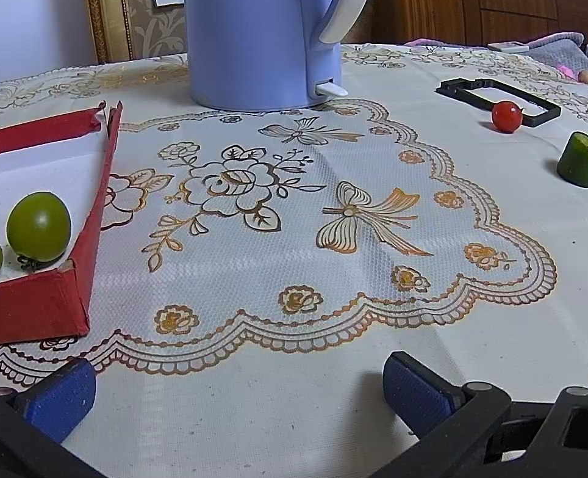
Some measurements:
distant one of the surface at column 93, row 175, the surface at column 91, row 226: The surface at column 93, row 175.
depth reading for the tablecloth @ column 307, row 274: 8.0 inches.
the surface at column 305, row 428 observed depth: 5.4 inches.
